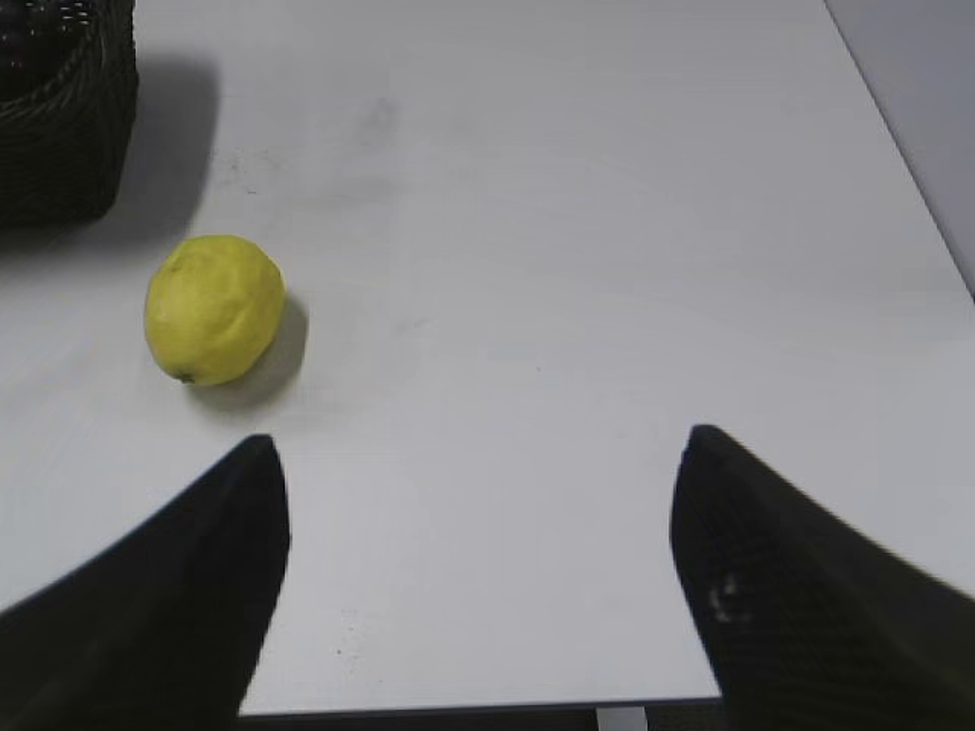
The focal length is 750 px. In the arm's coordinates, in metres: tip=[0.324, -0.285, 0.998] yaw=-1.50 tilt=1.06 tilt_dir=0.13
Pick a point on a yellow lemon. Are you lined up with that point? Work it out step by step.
Yellow lemon: pixel (212, 308)
Going straight down, the gripper lands: below the image
Error right in the image ≈ -0.145 m
Error up in the image ≈ 0.181 m
Image right, in the arm's axes = (cos(yaw), sin(yaw)) = (cos(-1.50), sin(-1.50)) = (0.071, -0.997)
Image up, in the arm's axes = (-sin(yaw), cos(yaw)) = (0.997, 0.071)
Move = error right × image right + error up × image up = -0.145 × (0.071, -0.997) + 0.181 × (0.997, 0.071) = (0.170, 0.157) m
New position = tip + move = (0.324, -0.285) + (0.170, 0.157) = (0.494, -0.128) m
Length of the move = √(0.170² + 0.157²) = 0.231 m
Lined up (within 0.02 m)? 0.231 ≥ 0.02, so no
